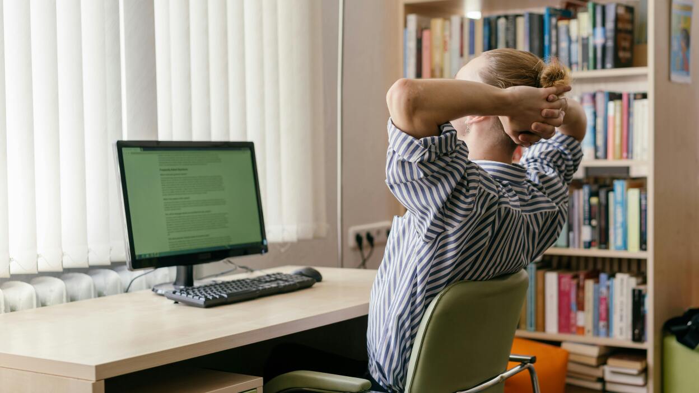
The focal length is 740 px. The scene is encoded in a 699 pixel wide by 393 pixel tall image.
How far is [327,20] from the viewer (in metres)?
2.69

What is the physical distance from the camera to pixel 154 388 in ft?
4.16

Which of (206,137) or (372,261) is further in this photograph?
(372,261)

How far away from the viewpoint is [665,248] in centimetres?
271

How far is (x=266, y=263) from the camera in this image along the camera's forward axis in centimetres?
240

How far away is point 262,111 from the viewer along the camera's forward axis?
7.60 feet

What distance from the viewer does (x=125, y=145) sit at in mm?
1616

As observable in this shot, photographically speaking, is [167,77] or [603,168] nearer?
[167,77]

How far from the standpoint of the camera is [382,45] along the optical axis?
3084mm

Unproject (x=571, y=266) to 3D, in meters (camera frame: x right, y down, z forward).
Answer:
(0.91, 0.29, 3.02)

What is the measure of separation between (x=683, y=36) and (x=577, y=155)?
138 centimetres

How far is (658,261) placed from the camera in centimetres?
265

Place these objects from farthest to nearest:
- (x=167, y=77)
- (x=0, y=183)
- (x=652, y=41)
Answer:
(x=652, y=41)
(x=167, y=77)
(x=0, y=183)

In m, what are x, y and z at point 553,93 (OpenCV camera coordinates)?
(0.36, -0.18, 1.28)

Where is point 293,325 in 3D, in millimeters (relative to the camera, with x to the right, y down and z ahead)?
(-106, 244, 1393)

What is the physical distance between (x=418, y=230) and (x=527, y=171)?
1.50 feet

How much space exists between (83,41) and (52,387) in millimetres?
963

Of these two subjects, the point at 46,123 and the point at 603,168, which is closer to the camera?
the point at 46,123

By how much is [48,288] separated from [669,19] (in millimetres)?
2278

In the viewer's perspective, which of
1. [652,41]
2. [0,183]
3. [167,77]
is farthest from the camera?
[652,41]

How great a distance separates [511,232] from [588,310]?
161 centimetres

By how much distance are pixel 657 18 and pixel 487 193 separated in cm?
171

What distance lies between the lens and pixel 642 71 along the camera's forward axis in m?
2.62
